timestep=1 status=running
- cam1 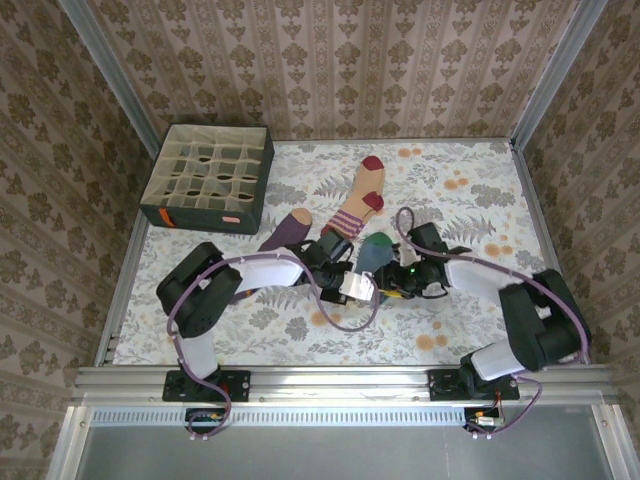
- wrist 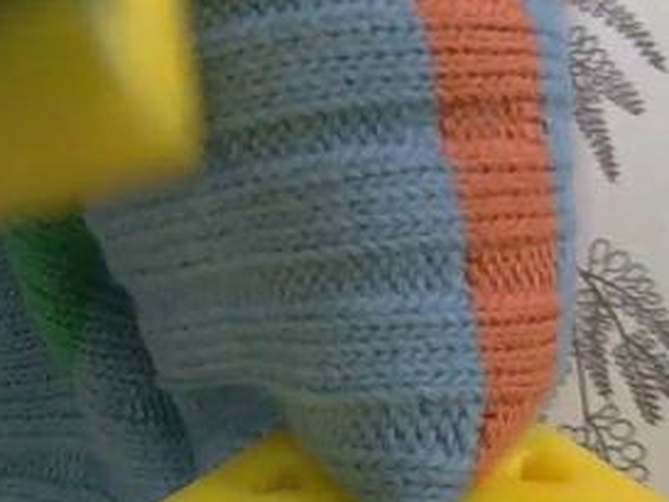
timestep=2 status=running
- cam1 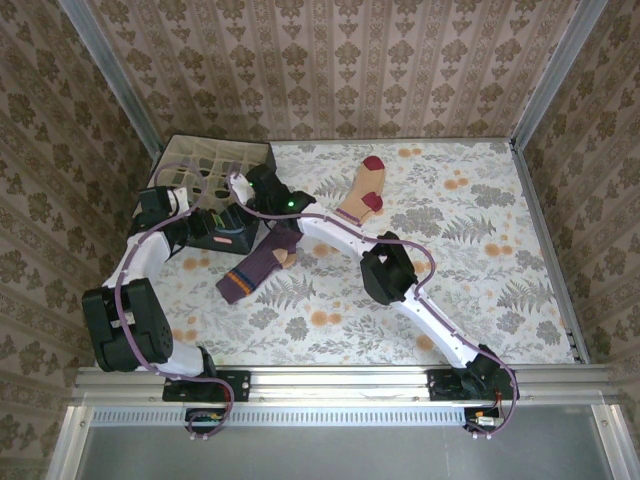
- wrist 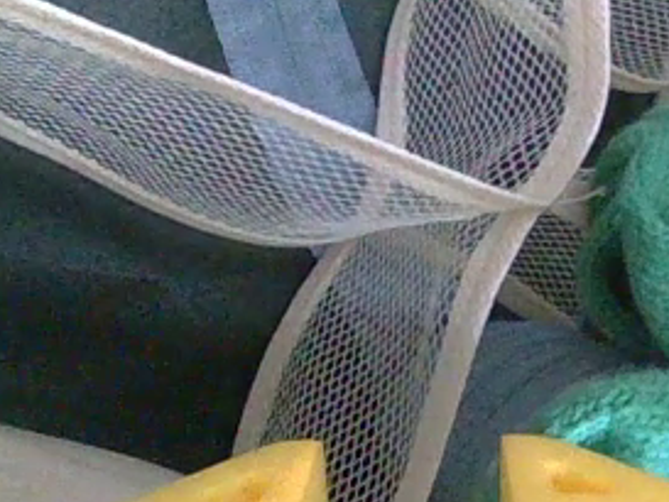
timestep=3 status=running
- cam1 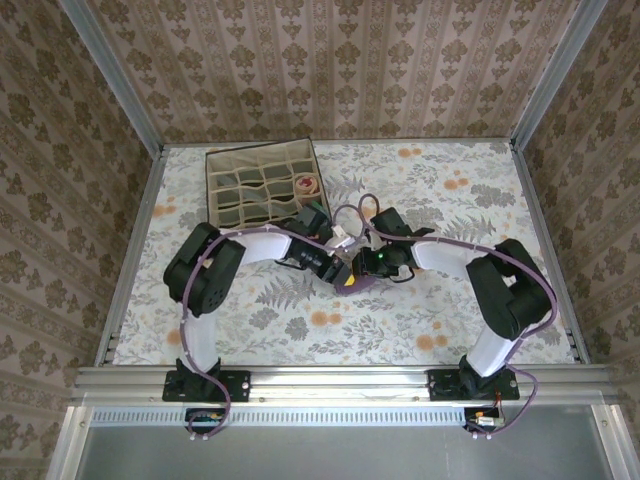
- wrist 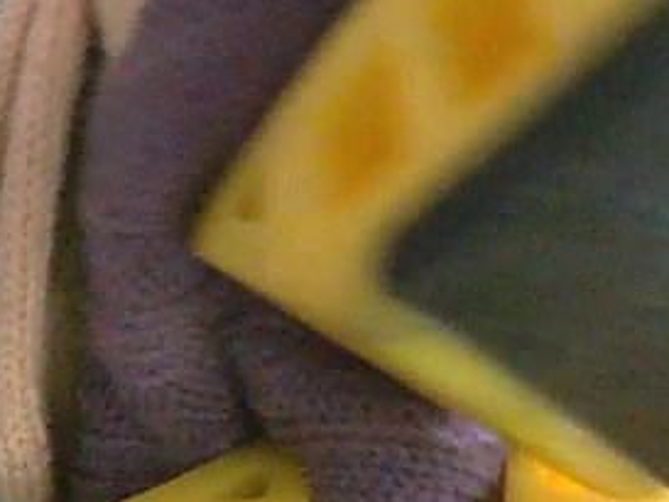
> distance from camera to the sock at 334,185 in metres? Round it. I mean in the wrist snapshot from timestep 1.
0.07 meters
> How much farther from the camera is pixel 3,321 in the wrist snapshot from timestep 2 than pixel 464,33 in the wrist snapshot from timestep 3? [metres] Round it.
0.14 meters
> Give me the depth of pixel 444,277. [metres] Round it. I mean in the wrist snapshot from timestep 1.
0.07 meters
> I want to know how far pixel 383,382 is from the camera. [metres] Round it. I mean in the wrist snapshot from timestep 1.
0.07 meters
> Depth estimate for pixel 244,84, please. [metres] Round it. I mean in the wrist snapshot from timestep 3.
0.08 meters
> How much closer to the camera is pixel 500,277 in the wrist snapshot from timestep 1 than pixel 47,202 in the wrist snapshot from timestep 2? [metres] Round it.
0.11 meters
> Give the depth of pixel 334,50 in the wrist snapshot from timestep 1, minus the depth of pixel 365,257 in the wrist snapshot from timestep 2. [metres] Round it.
-0.09 meters
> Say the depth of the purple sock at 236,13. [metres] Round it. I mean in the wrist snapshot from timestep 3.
0.08 meters
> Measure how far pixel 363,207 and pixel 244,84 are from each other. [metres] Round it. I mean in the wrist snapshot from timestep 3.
0.03 meters
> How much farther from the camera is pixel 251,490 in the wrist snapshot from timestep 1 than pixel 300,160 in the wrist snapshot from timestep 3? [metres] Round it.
0.02 meters
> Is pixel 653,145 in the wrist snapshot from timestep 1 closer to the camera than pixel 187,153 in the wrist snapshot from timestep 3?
no
